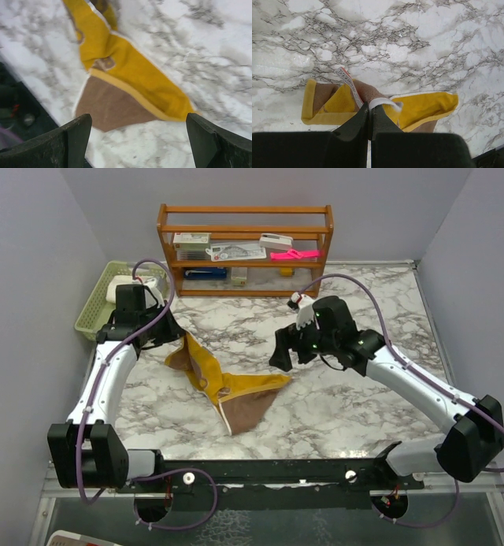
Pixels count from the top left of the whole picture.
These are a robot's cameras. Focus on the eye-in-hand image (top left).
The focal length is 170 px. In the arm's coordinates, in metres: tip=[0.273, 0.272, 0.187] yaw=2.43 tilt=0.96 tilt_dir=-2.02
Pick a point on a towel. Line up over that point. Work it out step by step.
Towel: at (136, 74)
Spot straight below the gripper: (173, 109)
Gap right in the image ≈ -0.073 m
Gap up in the image ≈ 0.065 m
Image right, in the arm's axes = (cos(yaw), sin(yaw)) = (cos(2.43), sin(2.43)) = (-0.757, 0.653)
Image up, in the arm's axes = (-sin(yaw), cos(yaw)) = (-0.653, -0.757)
Move = gap right · image right + gap up · image up = -0.073 · (-0.757, 0.653) + 0.065 · (-0.653, -0.757) = (0.013, -0.097) m
New position = tip + move = (0.273, 0.272) + (0.013, -0.097) = (0.286, 0.175) m
Length of the move = √(0.013² + (-0.097)²) = 0.098 m
Lined up before moving (within 0.02 m)? 0.098 ≥ 0.02, so no
